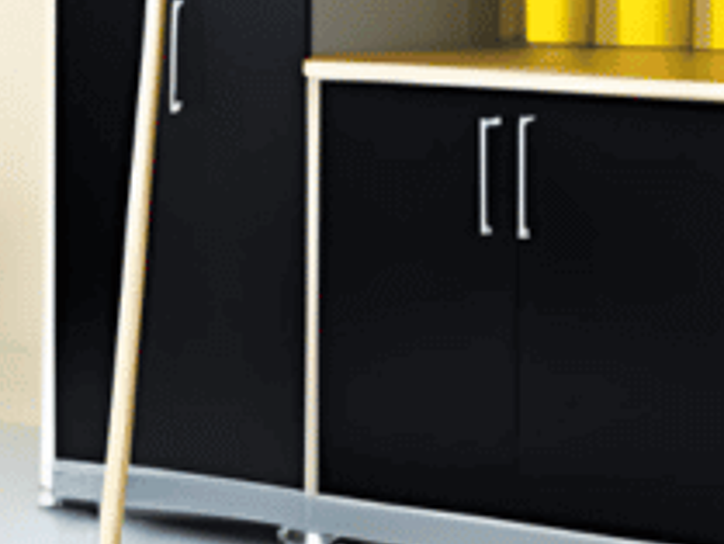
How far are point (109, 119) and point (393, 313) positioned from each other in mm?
713

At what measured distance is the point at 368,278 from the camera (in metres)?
4.80

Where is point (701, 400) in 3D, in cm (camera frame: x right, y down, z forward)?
(54, 20, 441)

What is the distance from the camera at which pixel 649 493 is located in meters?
4.49

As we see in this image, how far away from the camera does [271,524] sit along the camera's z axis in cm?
511

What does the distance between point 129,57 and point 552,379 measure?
3.48 feet

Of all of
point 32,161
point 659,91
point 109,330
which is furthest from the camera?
point 32,161

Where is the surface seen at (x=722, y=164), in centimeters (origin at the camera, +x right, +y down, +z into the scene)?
(57, -17, 434)

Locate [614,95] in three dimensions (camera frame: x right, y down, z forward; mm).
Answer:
(406, -284, 4448)

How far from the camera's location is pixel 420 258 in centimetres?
472

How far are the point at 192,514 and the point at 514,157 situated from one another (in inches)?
42.2

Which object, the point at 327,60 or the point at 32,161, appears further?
the point at 32,161

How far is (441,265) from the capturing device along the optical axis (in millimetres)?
4697

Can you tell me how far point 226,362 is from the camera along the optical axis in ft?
16.4

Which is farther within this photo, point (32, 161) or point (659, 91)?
point (32, 161)

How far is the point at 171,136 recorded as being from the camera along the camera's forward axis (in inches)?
198

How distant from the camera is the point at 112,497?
13.3 feet

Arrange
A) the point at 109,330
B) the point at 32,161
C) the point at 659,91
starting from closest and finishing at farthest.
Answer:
the point at 659,91 < the point at 109,330 < the point at 32,161

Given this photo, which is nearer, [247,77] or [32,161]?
[247,77]

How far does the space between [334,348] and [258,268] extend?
0.21 meters

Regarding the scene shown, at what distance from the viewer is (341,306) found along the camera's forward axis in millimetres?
4845

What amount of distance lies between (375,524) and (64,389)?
0.76 m

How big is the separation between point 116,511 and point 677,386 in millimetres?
955
